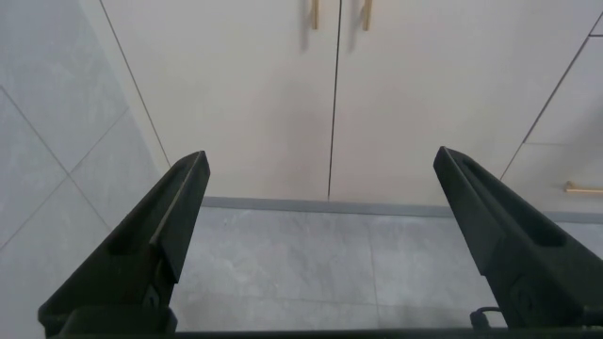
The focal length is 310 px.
**Answer this for the image: point (453, 23) closer to the camera than the double cabinet doors at (335, 94)? (Y/N)**
Y.

**Say the depth of point (437, 231).**
86.8cm.

**Range to point (208, 137)?**
67.3cm.

**Where along the depth axis is point (428, 287), counting from the camera?**
76.2cm.

**Is distance camera to point (459, 143) smaller than 26cm? (Y/N)**
N.

**What is the distance between the camera and point (382, 211)?**
89.3cm.

